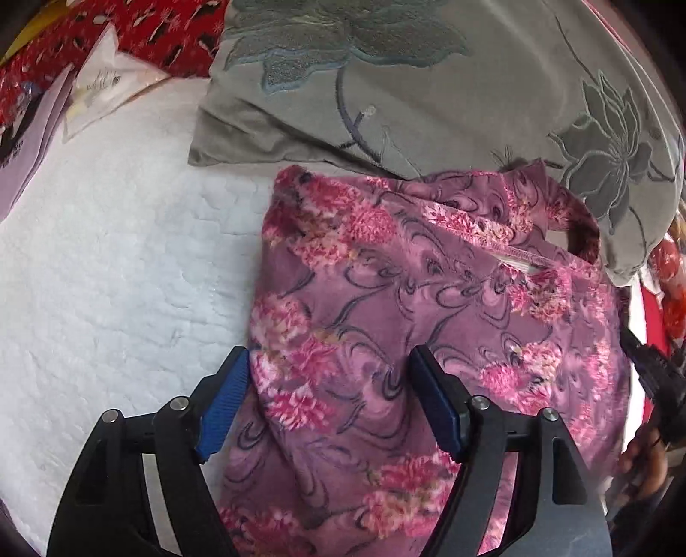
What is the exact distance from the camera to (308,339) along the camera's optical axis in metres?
0.108

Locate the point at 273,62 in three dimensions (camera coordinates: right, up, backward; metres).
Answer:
(-0.040, 0.150, -0.130)

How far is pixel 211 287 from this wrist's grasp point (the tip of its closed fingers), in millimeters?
73

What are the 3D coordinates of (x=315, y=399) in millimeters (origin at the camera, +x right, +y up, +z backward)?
(-7, -47, -99)

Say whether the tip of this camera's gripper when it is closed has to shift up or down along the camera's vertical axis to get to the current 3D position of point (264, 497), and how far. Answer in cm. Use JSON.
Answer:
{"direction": "down", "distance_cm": 5.9}

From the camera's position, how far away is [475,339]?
0.130m

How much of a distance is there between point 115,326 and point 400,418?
6.30 inches

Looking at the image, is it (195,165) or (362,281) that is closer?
(362,281)

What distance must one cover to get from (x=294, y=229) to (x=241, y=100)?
0.365ft

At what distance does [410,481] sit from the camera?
8.7cm

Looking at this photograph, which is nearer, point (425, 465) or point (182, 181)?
point (425, 465)

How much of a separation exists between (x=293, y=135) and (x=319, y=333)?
0.430ft

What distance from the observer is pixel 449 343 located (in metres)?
0.124

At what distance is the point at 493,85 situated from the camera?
12.4cm

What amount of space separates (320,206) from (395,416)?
0.103 m

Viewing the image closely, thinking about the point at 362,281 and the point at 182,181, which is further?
the point at 182,181

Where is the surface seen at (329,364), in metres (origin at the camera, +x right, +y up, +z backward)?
(-0.001, -0.033, -0.103)

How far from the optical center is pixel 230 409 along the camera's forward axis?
83 mm

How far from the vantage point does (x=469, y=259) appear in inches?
5.81

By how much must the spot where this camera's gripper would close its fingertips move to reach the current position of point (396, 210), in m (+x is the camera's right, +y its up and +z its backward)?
(0.035, 0.074, -0.006)

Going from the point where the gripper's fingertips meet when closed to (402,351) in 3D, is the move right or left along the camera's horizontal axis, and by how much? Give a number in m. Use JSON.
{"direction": "right", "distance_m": 0.032}

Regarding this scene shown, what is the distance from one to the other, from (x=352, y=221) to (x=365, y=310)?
4.4 centimetres

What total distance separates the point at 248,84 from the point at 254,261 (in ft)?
0.412

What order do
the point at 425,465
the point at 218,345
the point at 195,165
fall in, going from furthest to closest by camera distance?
the point at 195,165, the point at 218,345, the point at 425,465

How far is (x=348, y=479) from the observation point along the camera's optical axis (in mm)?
87

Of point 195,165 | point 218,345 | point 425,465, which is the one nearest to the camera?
point 425,465

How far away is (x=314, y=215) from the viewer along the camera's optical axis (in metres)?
0.124
